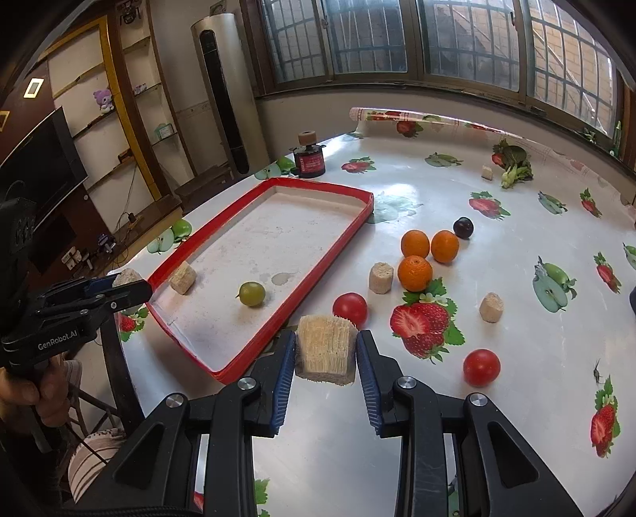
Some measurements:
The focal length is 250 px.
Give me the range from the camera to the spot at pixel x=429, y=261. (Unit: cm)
26 cm.
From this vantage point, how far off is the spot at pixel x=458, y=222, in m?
0.27 m.
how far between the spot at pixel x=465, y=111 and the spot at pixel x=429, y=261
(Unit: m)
1.19 m.
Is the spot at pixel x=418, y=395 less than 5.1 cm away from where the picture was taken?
No.
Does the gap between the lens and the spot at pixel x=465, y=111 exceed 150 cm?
No.
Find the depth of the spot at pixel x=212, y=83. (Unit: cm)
128 cm.
